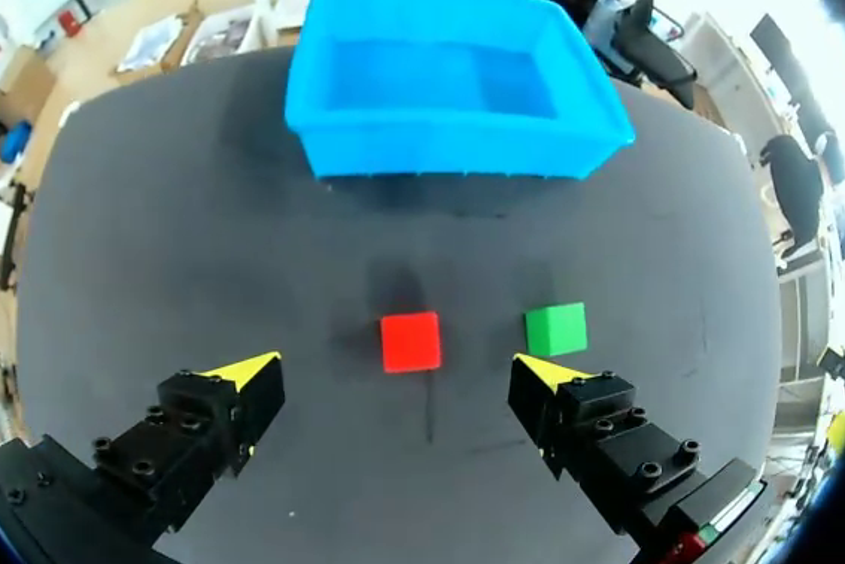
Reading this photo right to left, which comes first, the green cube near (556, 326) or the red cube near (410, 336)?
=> the green cube
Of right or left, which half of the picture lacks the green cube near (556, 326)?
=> left
